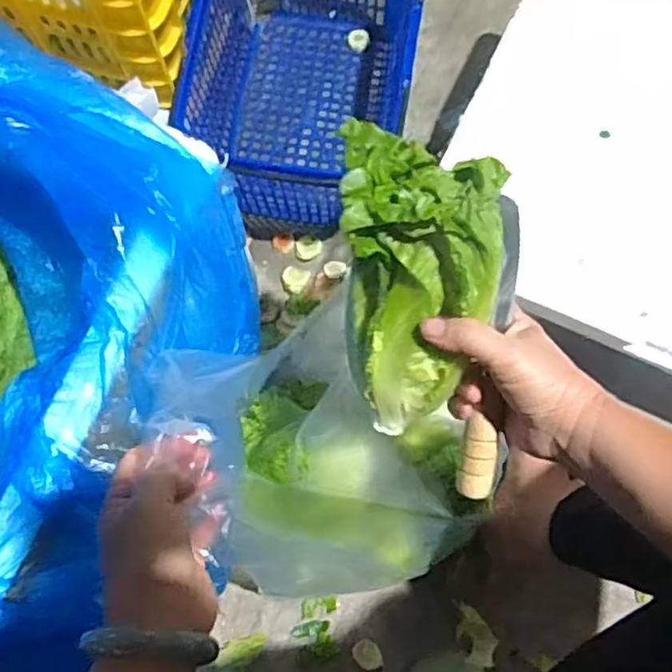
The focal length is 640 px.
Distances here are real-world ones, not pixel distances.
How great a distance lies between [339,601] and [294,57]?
2.280 ft

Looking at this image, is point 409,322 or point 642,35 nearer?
point 409,322

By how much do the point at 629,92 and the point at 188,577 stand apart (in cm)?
68.8

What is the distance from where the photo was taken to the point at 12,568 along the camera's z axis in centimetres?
41.5

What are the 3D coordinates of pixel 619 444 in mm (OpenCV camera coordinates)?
(162, 63, 361)

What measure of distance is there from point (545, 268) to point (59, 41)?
0.593 metres

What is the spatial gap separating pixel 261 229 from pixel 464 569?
0.468 metres

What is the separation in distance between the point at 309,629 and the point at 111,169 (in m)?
0.507

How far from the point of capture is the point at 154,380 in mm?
445

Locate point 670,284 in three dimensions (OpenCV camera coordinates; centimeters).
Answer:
(35.3, -5.2, 68.0)

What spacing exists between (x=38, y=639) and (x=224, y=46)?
0.717m

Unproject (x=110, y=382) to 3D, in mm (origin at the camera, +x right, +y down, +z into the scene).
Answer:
(-151, 32, 428)

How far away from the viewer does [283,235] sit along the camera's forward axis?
797mm

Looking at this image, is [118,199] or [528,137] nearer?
[118,199]

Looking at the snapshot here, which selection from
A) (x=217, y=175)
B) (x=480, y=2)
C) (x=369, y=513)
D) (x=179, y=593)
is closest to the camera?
(x=179, y=593)

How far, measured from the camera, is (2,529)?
41.5cm

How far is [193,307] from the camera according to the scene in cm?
48.0

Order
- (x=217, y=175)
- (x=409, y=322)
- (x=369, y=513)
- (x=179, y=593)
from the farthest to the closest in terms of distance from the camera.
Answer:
(x=369, y=513) → (x=217, y=175) → (x=409, y=322) → (x=179, y=593)

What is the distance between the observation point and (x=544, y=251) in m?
0.684

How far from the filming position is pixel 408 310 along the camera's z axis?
0.412 m

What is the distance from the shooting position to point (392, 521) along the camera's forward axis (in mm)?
607

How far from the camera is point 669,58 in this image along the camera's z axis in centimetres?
73.4

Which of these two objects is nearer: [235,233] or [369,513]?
[235,233]
